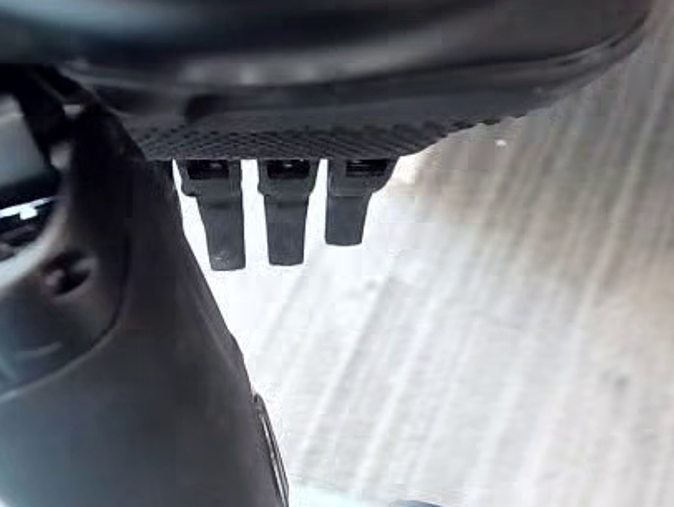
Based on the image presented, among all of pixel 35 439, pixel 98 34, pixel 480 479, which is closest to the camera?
pixel 98 34

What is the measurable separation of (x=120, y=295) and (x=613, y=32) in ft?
0.24

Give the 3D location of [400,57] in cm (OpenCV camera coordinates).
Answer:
(0.8, -2.4, 6.0)

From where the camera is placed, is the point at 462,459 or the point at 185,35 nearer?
the point at 185,35

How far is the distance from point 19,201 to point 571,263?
0.60 meters

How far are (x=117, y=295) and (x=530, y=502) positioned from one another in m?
0.56

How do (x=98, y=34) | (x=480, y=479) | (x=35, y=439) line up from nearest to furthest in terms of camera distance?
(x=98, y=34), (x=35, y=439), (x=480, y=479)

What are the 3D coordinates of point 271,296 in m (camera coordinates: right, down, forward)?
(-0.081, 0.052, 0.613)

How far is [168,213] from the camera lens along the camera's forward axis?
81 mm

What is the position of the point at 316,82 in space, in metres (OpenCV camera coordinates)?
(-0.003, -0.021, 0.061)

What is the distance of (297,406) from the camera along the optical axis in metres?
0.58

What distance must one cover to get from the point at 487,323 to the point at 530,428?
0.11 metres

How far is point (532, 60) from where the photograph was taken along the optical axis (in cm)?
6.5

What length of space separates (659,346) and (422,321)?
0.761ft

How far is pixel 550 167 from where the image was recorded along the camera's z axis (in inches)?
24.28

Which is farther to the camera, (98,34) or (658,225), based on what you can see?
(658,225)

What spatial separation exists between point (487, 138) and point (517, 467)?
0.36 m

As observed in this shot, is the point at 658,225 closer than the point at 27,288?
No

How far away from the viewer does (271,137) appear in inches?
3.07

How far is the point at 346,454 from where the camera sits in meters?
0.56

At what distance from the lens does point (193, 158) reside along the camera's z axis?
8.6 centimetres

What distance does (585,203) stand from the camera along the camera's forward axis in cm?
60.2

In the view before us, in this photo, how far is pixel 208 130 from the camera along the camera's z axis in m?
0.07
